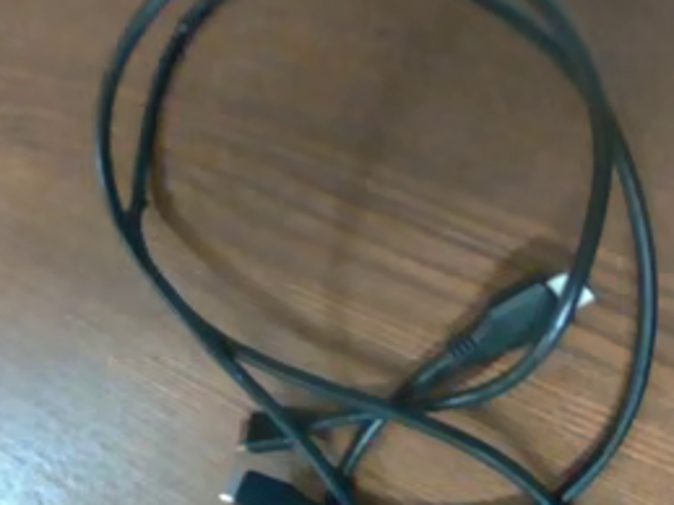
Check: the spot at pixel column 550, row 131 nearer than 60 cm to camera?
yes
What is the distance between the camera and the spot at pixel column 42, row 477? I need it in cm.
36.8 cm
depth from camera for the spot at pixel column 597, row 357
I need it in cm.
27.3 cm
